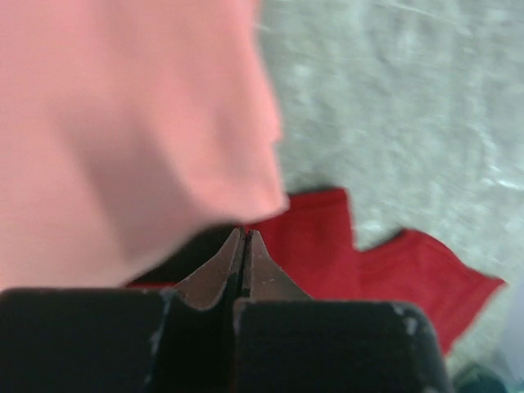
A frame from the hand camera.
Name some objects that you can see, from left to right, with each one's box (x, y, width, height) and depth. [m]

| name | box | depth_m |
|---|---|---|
| pink cloth | [0, 0, 287, 290] | 0.133 |
| red cloth | [249, 188, 255, 165] | 0.213 |

